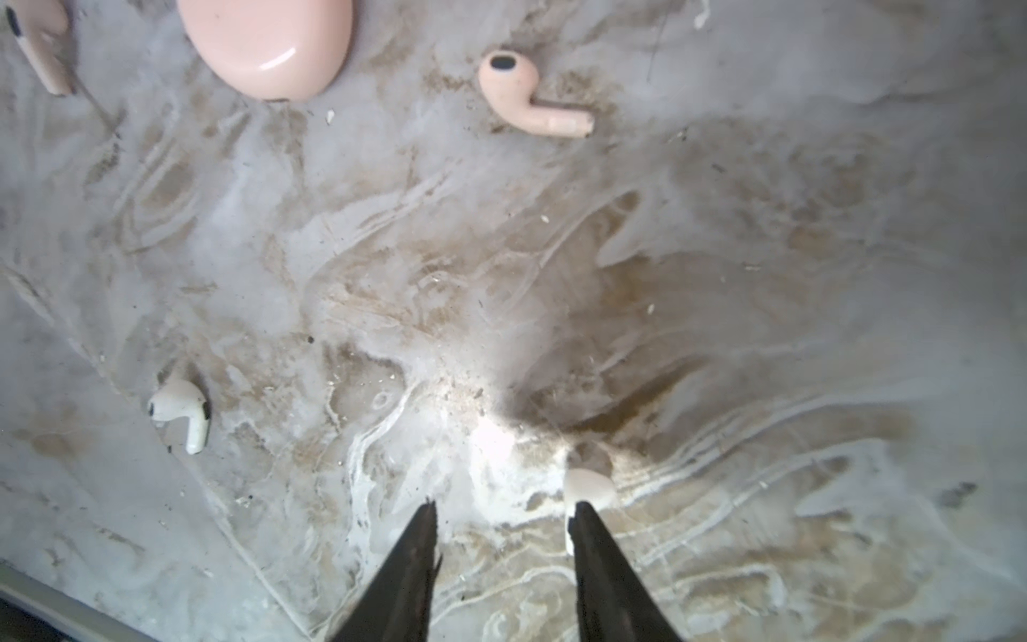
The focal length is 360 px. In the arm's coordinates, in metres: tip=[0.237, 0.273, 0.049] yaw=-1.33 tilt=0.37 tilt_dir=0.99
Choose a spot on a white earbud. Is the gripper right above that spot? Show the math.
White earbud: pixel (590, 486)
Where the gripper would land: (526, 452)
Gap right in the image ≈ 0.022 m
Gap up in the image ≈ -0.010 m
Image right, in the arm's axes = (cos(yaw), sin(yaw)) = (cos(-1.33), sin(-1.33)) = (0.238, -0.971)
Image up, in the arm's axes = (-sin(yaw), cos(yaw)) = (0.971, 0.238)
Move = gap right × image right + gap up × image up = 0.022 × (0.238, -0.971) + (-0.010) × (0.971, 0.238) = (-0.004, -0.024) m
Target = tip + move = (0.237, 0.273) + (-0.004, -0.024) = (0.233, 0.249) m
Length of the move = √((-0.004)² + (-0.024)²) = 0.024 m
Lined up (within 0.02 m)? 0.024 ≥ 0.02, so no
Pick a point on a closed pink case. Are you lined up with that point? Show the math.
Closed pink case: pixel (266, 44)
Where the gripper would land: (526, 452)
Gap right in the image ≈ -0.068 m
Gap up in the image ≈ 0.117 m
Image right, in the arm's axes = (cos(yaw), sin(yaw)) = (cos(-1.33), sin(-1.33)) = (0.238, -0.971)
Image up, in the arm's axes = (-sin(yaw), cos(yaw)) = (0.971, 0.238)
Move = gap right × image right + gap up × image up = -0.068 × (0.238, -0.971) + 0.117 × (0.971, 0.238) = (0.097, 0.094) m
Target = tip + move = (0.237, 0.273) + (0.097, 0.094) = (0.334, 0.367) m
Length of the move = √(0.097² + 0.094²) = 0.135 m
Lined up (within 0.02 m)? 0.135 ≥ 0.02, so no
